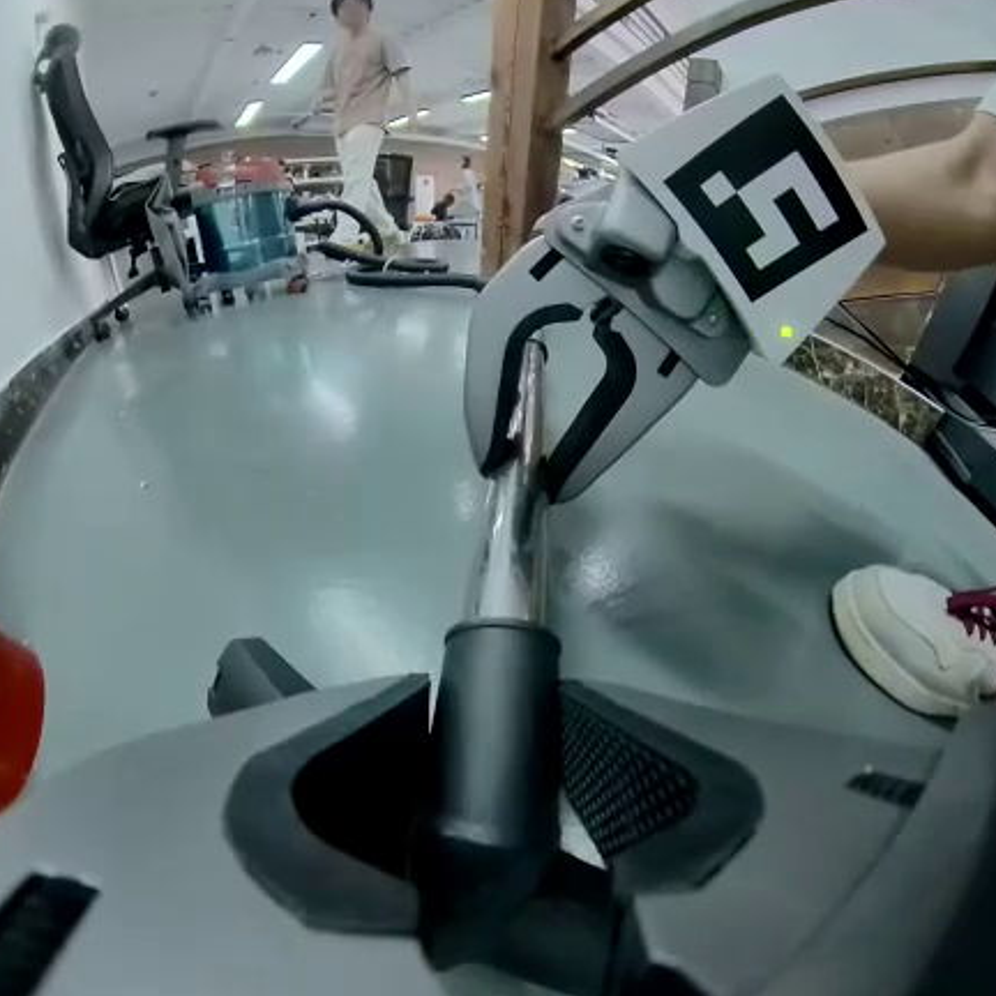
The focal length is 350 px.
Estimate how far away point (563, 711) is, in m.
0.094
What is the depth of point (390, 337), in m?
0.545
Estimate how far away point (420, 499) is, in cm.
26.5
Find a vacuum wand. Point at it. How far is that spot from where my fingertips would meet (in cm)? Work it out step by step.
Where the fingertips would meet: at (514, 672), depth ≈ 11.0 cm
Vacuum wand: at (487, 821), depth ≈ 6.9 cm
Forward = object depth - fingertip depth = 6.9 - 11.0 = -4.1 cm
Right of the fingertips ≈ -0.9 cm
Down from the fingertips ≈ 2.3 cm
Straight-line distance = sqrt(forward^2 + right^2 + down^2) = sqrt((-4.1)^2 + (-0.9)^2 + 2.3^2) = 4.8 cm
